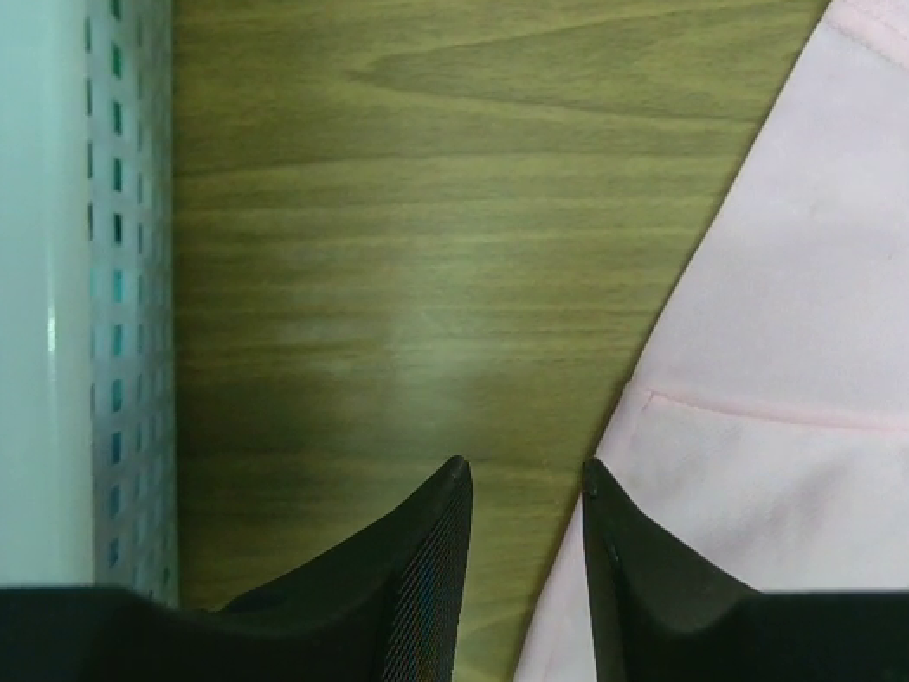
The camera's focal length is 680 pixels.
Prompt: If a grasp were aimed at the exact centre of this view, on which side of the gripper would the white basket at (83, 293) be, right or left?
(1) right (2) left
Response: 2

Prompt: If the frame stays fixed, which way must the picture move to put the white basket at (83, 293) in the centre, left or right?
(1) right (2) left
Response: 1

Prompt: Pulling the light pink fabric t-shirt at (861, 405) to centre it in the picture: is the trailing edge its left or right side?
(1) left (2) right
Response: 2

